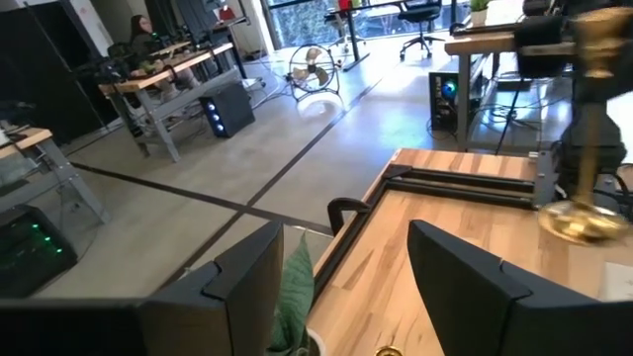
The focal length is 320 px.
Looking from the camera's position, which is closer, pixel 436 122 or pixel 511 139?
pixel 511 139

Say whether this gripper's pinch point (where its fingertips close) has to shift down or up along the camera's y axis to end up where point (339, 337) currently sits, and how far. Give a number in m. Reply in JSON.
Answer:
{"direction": "down", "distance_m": 0.234}

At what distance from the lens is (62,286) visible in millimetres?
2193

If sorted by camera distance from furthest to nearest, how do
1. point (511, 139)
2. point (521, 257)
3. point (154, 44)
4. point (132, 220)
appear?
point (154, 44) > point (132, 220) > point (511, 139) > point (521, 257)

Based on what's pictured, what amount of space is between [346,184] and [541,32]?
2110 millimetres

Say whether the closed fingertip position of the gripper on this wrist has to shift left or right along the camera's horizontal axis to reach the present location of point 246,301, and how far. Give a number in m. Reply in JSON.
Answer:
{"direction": "left", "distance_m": 0.026}

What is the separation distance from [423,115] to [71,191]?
3.347 metres

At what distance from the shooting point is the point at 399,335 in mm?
495

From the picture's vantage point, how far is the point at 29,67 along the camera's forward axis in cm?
421.4

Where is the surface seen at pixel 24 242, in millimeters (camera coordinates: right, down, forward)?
(-1979, 414, 2131)

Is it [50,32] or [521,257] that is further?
[50,32]

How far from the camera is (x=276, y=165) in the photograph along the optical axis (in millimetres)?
2933

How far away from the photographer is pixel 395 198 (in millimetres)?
772

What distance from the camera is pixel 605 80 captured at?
302 mm

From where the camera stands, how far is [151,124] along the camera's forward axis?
336.9 cm

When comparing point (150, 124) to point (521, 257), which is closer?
point (521, 257)

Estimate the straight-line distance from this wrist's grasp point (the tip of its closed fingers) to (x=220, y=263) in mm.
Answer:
49

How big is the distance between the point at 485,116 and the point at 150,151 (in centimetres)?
368.5

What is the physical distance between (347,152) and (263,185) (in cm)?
78.4

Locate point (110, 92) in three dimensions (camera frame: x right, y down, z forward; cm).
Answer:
(-223.5, -95.4, 340.6)

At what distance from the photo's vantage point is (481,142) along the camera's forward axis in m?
2.188

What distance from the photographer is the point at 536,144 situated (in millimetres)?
2061

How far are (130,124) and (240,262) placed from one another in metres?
4.246

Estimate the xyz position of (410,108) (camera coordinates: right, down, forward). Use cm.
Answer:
(95.7, -75.4, 330.4)

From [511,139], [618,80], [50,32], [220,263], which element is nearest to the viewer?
[220,263]

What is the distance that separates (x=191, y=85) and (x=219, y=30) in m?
0.890

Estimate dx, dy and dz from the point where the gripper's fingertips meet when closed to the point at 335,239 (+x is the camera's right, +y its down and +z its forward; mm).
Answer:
(27, 105, 569)
